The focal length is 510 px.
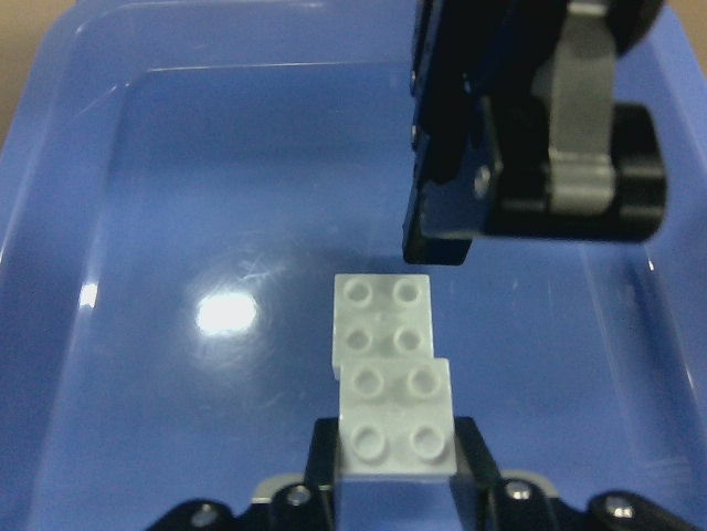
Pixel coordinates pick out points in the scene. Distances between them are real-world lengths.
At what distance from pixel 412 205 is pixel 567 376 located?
0.085 metres

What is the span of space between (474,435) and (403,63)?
174 millimetres

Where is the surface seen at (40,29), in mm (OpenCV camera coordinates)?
(-162, -121, 261)

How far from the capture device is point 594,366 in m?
0.179

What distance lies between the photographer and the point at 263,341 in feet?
0.610

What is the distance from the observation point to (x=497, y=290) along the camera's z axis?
192mm

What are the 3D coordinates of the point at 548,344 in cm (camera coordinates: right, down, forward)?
(6.8, 2.8, 18.2)

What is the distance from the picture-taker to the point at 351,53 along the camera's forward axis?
24.0 cm

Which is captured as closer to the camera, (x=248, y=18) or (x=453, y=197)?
(x=453, y=197)

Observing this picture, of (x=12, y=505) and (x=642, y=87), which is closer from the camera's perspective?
(x=12, y=505)

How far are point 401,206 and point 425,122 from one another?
0.091 metres

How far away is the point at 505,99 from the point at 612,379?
13.3 cm

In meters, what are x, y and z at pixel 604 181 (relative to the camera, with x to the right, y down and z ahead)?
(0.035, -0.012, 0.073)

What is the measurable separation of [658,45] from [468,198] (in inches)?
6.85

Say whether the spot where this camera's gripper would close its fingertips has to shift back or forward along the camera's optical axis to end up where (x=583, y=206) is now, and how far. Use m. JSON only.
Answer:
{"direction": "back", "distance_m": 0.087}

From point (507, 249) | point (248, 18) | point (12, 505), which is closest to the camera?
point (12, 505)

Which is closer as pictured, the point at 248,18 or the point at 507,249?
the point at 507,249

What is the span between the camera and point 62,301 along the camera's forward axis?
0.625 feet

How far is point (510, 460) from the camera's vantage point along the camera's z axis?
0.166 m

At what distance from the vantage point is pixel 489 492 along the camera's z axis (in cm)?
11.6

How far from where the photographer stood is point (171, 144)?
226 millimetres

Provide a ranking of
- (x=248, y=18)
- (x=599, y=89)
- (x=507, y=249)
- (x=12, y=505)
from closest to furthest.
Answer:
(x=599, y=89) < (x=12, y=505) < (x=507, y=249) < (x=248, y=18)

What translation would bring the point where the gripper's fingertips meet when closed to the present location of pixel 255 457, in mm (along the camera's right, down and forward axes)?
(-45, 5, 9)

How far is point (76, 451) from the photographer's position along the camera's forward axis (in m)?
0.171

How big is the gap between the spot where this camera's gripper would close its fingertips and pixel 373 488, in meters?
0.015

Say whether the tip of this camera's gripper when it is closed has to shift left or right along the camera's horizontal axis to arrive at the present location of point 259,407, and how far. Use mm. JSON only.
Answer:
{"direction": "left", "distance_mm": 45}

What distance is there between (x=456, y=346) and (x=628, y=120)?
11.7 cm
